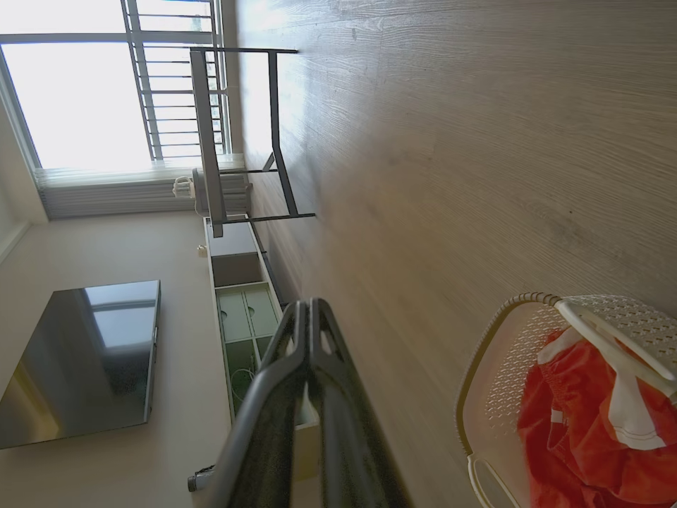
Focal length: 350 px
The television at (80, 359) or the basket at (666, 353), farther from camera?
the television
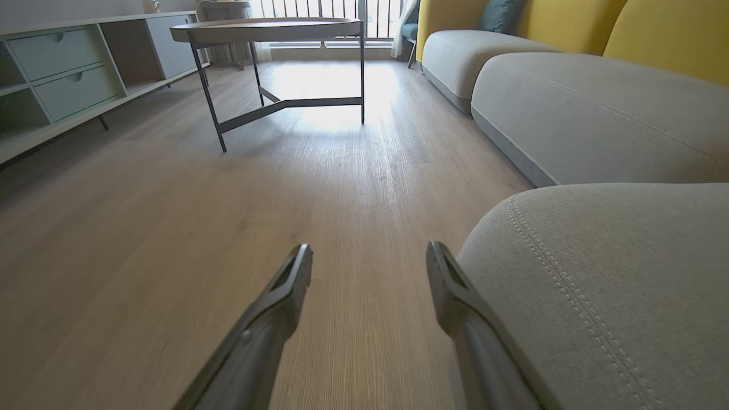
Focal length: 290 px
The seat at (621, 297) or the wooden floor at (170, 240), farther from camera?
the wooden floor
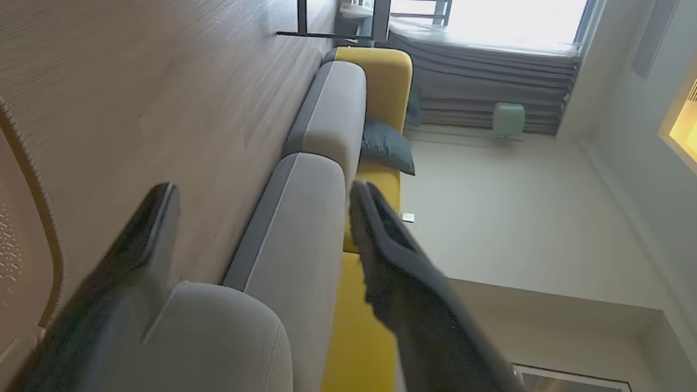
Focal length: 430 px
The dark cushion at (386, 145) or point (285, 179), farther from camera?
the dark cushion at (386, 145)
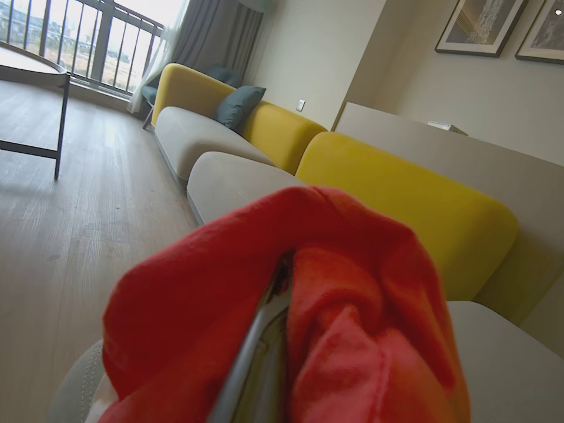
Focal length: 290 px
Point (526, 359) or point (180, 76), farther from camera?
point (180, 76)
